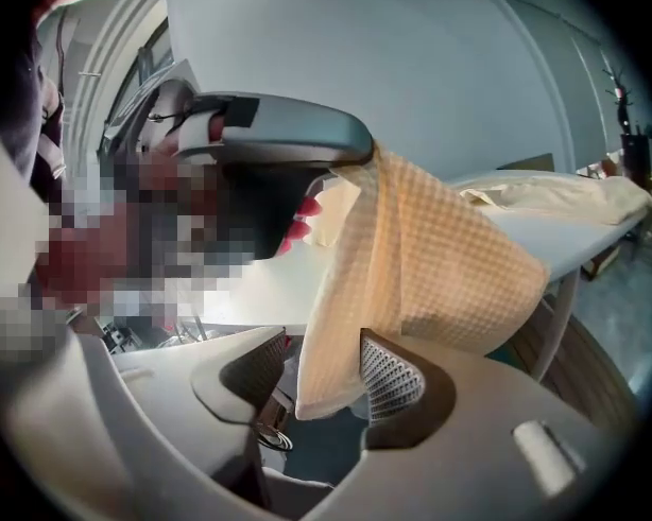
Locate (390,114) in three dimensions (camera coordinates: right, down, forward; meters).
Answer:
(0.288, -0.632, 0.517)

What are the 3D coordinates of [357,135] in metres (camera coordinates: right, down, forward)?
(0.016, -0.063, 0.067)

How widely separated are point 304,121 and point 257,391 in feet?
0.439

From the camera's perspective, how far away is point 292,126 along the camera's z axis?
5.7 cm

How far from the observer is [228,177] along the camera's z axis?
69 millimetres

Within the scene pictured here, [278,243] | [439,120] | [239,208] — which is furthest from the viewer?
[439,120]

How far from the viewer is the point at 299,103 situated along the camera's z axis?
0.055 m

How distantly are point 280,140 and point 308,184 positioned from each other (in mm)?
30

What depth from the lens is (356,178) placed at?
0.289 ft

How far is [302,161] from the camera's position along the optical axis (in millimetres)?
74

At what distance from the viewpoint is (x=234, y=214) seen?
0.256ft

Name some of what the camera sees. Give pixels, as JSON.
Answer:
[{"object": "hem", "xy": [543, 288]}]

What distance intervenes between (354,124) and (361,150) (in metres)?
0.014

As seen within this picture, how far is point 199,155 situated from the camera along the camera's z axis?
0.055 metres

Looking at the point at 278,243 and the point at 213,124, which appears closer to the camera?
the point at 213,124

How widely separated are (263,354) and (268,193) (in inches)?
3.34

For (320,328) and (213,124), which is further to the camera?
(320,328)

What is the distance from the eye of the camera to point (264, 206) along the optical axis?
0.083m
